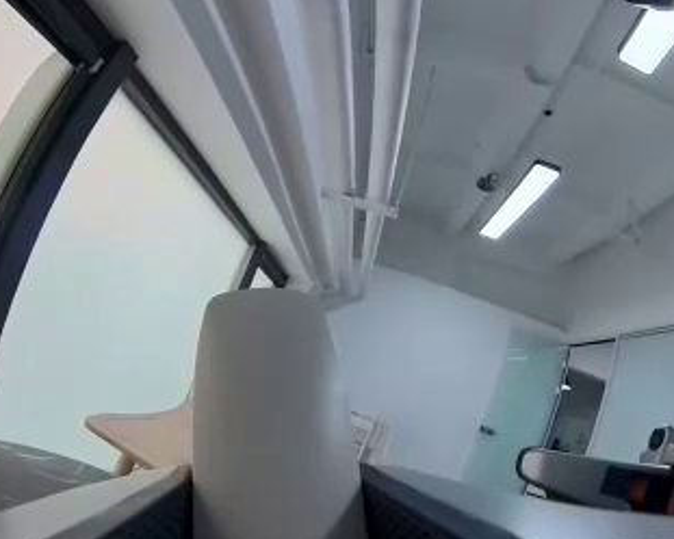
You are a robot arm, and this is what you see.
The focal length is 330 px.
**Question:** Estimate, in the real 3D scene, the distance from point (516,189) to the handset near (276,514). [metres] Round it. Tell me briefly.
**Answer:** Estimated: 3.0 m.

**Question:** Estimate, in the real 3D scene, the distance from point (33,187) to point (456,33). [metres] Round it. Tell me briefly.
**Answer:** Estimated: 2.6 m.

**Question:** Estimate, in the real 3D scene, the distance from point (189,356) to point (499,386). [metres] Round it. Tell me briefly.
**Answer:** Estimated: 3.6 m.

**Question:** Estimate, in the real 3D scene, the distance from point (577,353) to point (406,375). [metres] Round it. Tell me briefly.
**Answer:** Estimated: 2.3 m.

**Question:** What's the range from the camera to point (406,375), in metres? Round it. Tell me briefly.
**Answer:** Approximately 3.7 m.

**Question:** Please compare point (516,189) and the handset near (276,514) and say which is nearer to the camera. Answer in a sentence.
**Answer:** The handset near (276,514) is in front.

